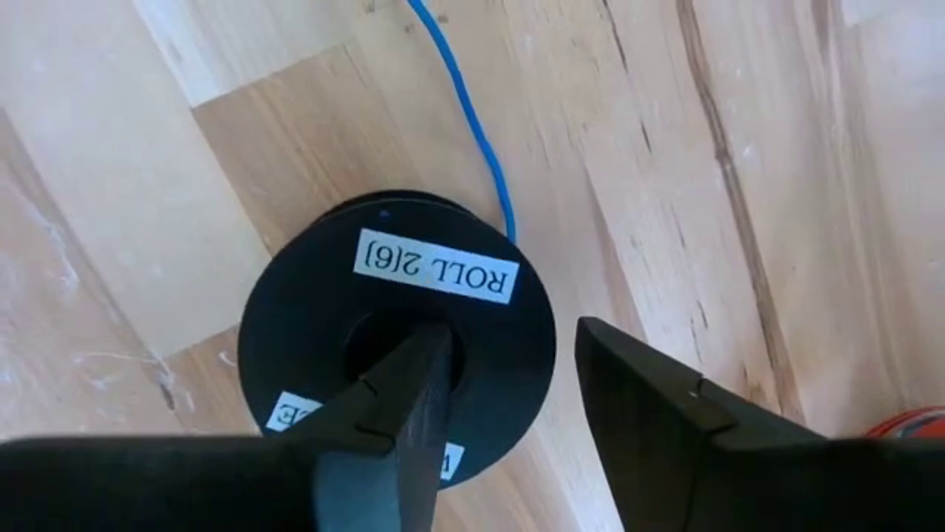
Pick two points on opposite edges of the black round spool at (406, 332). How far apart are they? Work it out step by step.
Actual size ~ 6.6 cm
Edges: (255, 287), (551, 375)
Size in pixels = sqrt((551 - 255)**2 + (375 - 287)**2) = 309 px
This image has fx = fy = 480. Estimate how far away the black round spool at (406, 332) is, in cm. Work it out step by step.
Depth = focal length * actual size / size in pixels = 480 * 6.6 / 309 = 10.3 cm
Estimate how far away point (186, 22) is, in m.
0.101
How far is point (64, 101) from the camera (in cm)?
10.1
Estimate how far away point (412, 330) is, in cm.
9.7
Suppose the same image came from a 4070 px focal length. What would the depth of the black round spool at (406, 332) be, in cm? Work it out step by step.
Depth = focal length * actual size / size in pixels = 4070 * 6.6 / 309 = 86.9 cm
